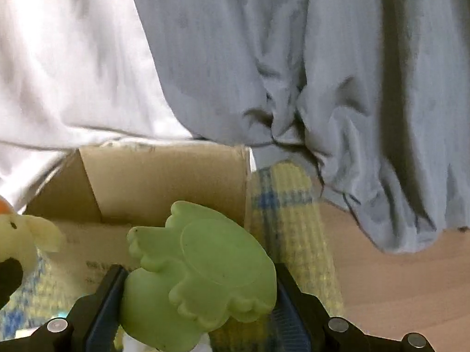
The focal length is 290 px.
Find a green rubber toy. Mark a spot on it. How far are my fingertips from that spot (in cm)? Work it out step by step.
Where the fingertips would meet: pixel (199, 274), depth ≈ 12.9 cm
Green rubber toy: pixel (203, 271), depth ≈ 9.4 cm
Ahead = object depth - fingertip depth = 9.4 - 12.9 = -3.5 cm
Right of the fingertips ≈ 0.1 cm
Down from the fingertips ≈ -1.1 cm
Distance = √(ahead² + right² + down²) = √((-3.5)² + 0.1² + (-1.1)²) = 3.7 cm
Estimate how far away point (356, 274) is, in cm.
34.9
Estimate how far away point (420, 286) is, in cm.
30.9
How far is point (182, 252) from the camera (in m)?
0.097
